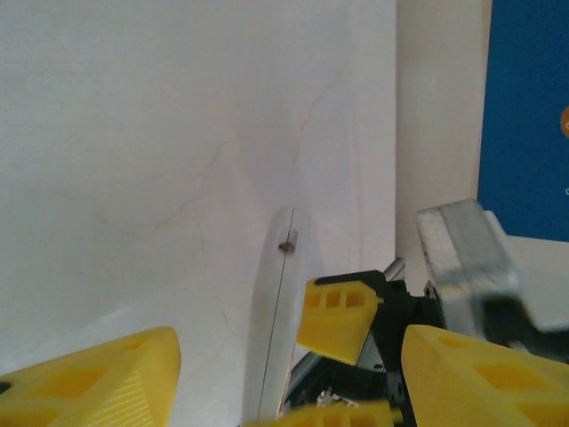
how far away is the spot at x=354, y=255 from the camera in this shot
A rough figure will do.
About 512 millimeters.
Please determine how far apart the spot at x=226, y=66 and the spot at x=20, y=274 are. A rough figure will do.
About 199 millimeters.
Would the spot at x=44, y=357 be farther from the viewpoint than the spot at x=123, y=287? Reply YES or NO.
NO.
